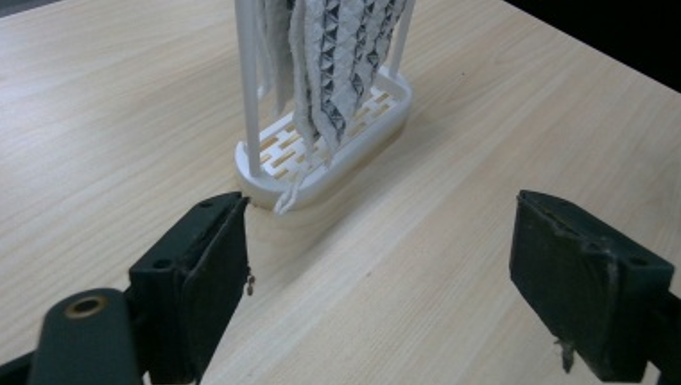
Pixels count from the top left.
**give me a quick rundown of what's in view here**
a small white stand with a slotted base has a patterned, frayed-looking cloth hanging in it. it's on a pale tabletop, and two dark gripper fingers reach in from the lower left and right. the top right corner of the view is dark.

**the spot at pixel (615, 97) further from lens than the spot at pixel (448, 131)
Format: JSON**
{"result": true}

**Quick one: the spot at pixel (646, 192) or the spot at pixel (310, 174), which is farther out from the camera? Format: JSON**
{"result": "spot at pixel (646, 192)"}

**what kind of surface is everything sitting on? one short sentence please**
it's a flat, light surface with a wood-grain look.

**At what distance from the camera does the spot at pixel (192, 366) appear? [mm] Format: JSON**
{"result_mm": 70}

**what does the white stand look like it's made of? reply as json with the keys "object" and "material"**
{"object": "white stand", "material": "plastic"}

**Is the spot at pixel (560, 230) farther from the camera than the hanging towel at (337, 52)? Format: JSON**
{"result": false}

